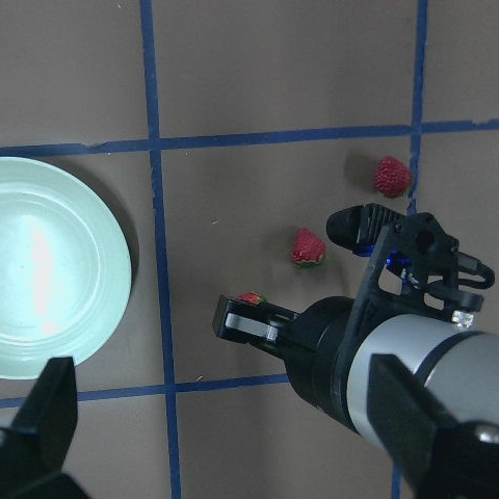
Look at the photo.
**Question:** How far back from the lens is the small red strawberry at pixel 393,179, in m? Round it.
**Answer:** 0.43 meters

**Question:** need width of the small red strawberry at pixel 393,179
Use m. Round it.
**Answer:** 0.03 meters

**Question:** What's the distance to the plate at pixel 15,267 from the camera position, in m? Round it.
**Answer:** 0.44 meters

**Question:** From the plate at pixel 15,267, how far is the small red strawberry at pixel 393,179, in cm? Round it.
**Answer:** 35 centimeters

